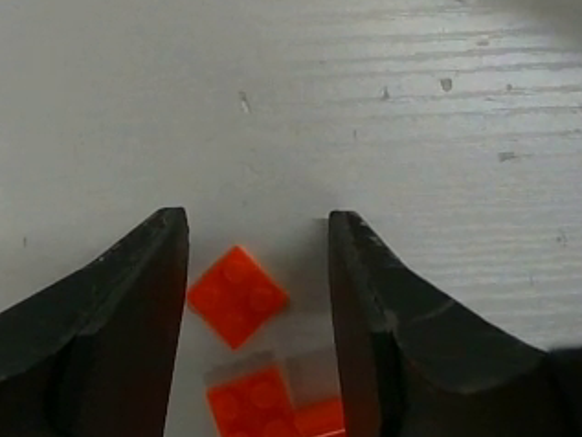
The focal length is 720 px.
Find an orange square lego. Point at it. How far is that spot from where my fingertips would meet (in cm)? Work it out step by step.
Where the fingertips would meet: at (266, 226), depth ≈ 14.9 cm
Orange square lego: at (235, 294), depth ≈ 15.2 cm
Ahead = object depth - fingertip depth = 15.2 - 14.9 = 0.3 cm
Right of the fingertips ≈ -0.7 cm
Down from the fingertips ≈ 1.5 cm
Straight-line distance = √(ahead² + right² + down²) = √(0.3² + (-0.7)² + 1.5²) = 1.7 cm
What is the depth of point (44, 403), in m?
0.07
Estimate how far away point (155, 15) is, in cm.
15.9
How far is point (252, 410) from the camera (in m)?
0.15
